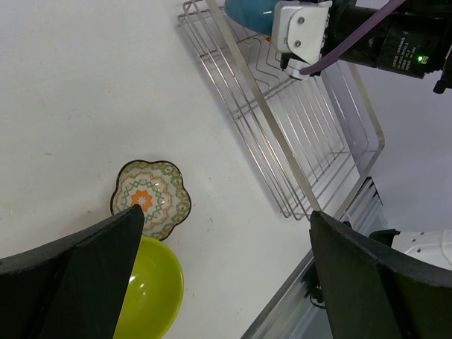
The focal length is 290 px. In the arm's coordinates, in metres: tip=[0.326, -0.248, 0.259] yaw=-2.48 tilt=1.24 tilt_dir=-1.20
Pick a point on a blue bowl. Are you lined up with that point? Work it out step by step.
Blue bowl: pixel (254, 14)
Spot straight below the gripper: (94, 235)
Error right in the image ≈ 0.128 m
Error up in the image ≈ 0.291 m
Image right, in the arm's axes = (cos(yaw), sin(yaw)) = (cos(-2.48), sin(-2.48)) = (-0.789, -0.614)
Image up, in the arm's axes = (-sin(yaw), cos(yaw)) = (0.614, -0.789)
Move = error right × image right + error up × image up = 0.128 × (-0.789, -0.614) + 0.291 × (0.614, -0.789) = (0.078, -0.308) m
New position = tip + move = (0.326, -0.248) + (0.078, -0.308) = (0.404, -0.556) m
Distance to move = √(0.078² + (-0.308)²) = 0.318 m
Lined up (within 0.02 m)? 0.318 ≥ 0.02, so no
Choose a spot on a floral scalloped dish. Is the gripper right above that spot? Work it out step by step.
Floral scalloped dish: pixel (153, 185)
Spot straight below the gripper: (94, 235)
Error right in the image ≈ 0.060 m
Error up in the image ≈ 0.066 m
Image right, in the arm's axes = (cos(yaw), sin(yaw)) = (cos(-2.48), sin(-2.48)) = (-0.789, -0.614)
Image up, in the arm's axes = (-sin(yaw), cos(yaw)) = (0.614, -0.789)
Move = error right × image right + error up × image up = 0.060 × (-0.789, -0.614) + 0.066 × (0.614, -0.789) = (-0.007, -0.089) m
New position = tip + move = (0.326, -0.248) + (-0.007, -0.089) = (0.319, -0.337) m
Distance to move = √((-0.007)² + (-0.089)²) = 0.089 m
Lined up (within 0.02 m)? 0.089 ≥ 0.02, so no
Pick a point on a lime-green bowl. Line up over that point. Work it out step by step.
Lime-green bowl: pixel (153, 299)
Spot straight below the gripper: (94, 235)
Error right in the image ≈ 0.060 m
Error up in the image ≈ -0.069 m
Image right, in the arm's axes = (cos(yaw), sin(yaw)) = (cos(-2.48), sin(-2.48)) = (-0.789, -0.614)
Image up, in the arm's axes = (-sin(yaw), cos(yaw)) = (0.614, -0.789)
Move = error right × image right + error up × image up = 0.060 × (-0.789, -0.614) + (-0.069) × (0.614, -0.789) = (-0.090, 0.018) m
New position = tip + move = (0.326, -0.248) + (-0.090, 0.018) = (0.236, -0.230) m
Distance to move = √((-0.090)² + 0.018²) = 0.092 m
Lined up already (within 0.02 m)? 0.092 ≥ 0.02, so no
